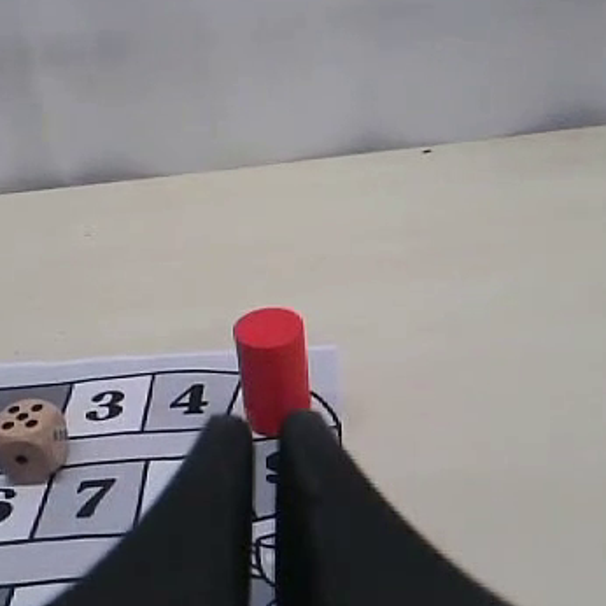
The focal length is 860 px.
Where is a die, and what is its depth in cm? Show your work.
Pixel: (30, 428)
Edge pixels: (29, 400), (29, 484)
Size in the image = 484 − 400 = 84 px
Physical size ≈ 4.0 cm
Depth = focal length × physical size / size in the image = 860 × 4.0 / 84 = 41.0 cm
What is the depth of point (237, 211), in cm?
63.9
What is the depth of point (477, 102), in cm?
69.0
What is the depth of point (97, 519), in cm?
38.8
